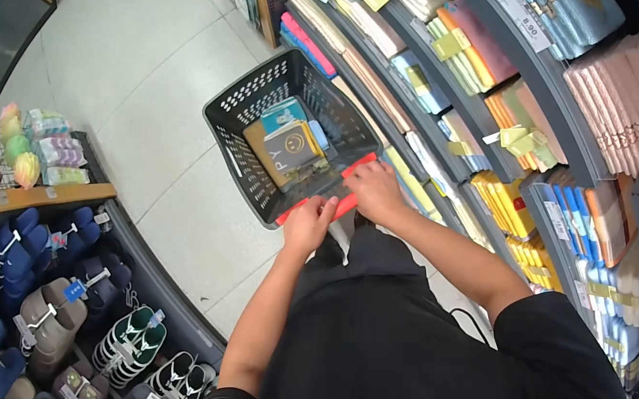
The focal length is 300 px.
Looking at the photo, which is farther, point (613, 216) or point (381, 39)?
point (381, 39)

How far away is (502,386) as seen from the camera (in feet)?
0.553

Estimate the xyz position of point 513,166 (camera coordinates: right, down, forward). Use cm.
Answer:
(39.9, -7.6, 51.9)

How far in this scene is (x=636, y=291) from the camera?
308mm

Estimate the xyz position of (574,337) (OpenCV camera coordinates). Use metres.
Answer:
(0.260, 0.142, 0.196)

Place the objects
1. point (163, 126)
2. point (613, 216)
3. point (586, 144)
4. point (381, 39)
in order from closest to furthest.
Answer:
point (586, 144) → point (613, 216) → point (381, 39) → point (163, 126)

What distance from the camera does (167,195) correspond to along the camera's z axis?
1.506 meters

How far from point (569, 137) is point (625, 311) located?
496 millimetres

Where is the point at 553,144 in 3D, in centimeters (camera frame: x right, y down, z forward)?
(40.5, -10.8, 39.5)

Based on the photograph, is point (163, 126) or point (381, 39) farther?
point (163, 126)

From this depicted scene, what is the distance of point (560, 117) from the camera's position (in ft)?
0.967

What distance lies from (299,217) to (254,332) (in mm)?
214

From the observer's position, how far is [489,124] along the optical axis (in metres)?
0.502

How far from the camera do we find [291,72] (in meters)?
1.060

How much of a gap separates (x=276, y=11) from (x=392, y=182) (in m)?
1.005

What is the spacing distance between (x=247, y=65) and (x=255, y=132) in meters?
0.420

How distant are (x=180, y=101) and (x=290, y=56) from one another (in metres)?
0.869

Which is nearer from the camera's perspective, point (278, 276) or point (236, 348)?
point (236, 348)

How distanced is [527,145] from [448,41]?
0.792ft

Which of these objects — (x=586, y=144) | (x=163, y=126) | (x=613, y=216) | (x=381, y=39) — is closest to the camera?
(x=586, y=144)

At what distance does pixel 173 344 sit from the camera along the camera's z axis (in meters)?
1.274

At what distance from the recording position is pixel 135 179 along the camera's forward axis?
1506 mm

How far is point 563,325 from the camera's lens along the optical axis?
0.732ft
